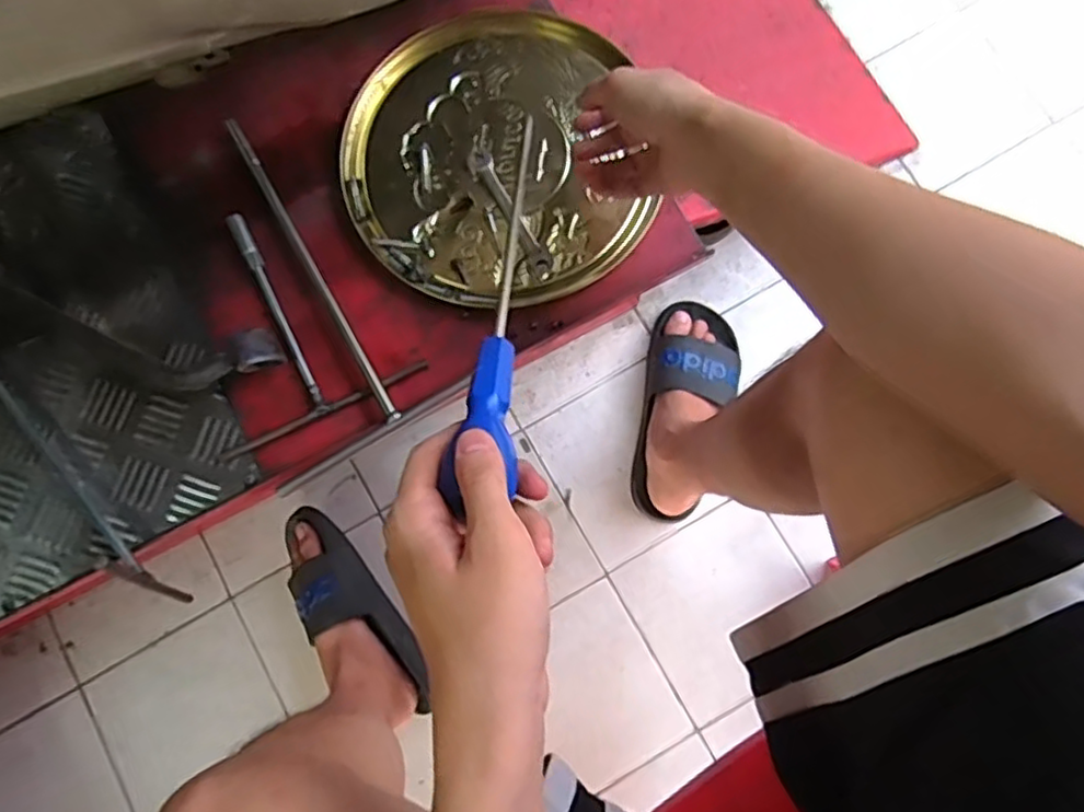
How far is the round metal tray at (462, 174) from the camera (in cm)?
60.2
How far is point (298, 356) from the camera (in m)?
0.574
